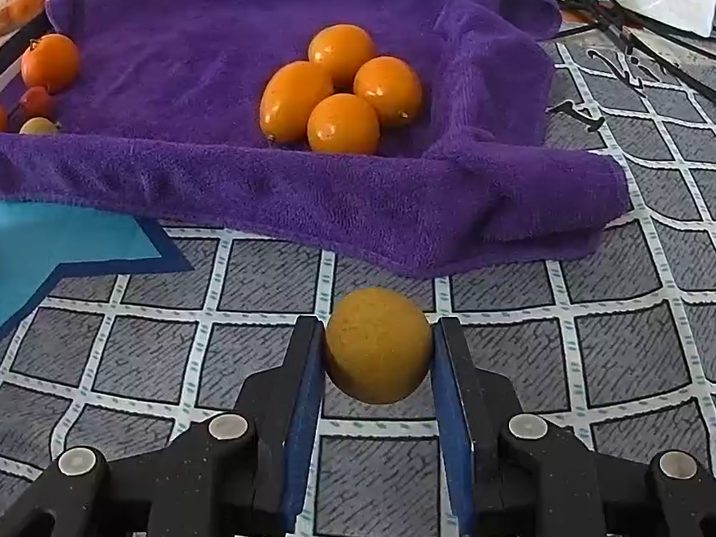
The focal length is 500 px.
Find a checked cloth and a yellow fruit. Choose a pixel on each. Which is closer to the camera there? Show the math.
Checked cloth: at (652, 286), depth ≈ 16.2 cm
Yellow fruit: at (379, 343), depth ≈ 10.6 cm
Comparison: 10.6 < 16.2
Answer: yellow fruit
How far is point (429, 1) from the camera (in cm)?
30.5
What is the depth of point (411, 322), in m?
0.11
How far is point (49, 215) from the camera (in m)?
0.21
